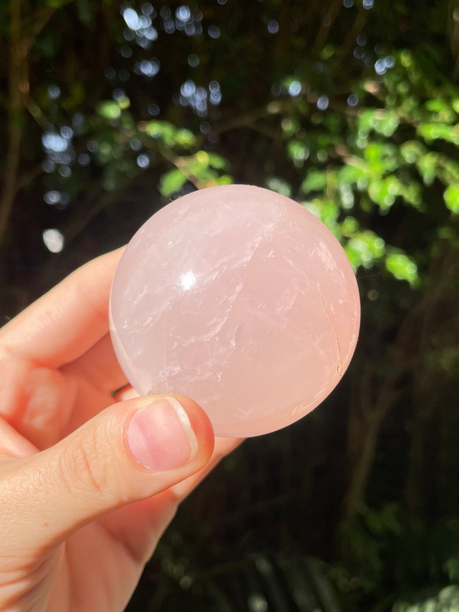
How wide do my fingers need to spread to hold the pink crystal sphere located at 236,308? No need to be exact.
59 mm

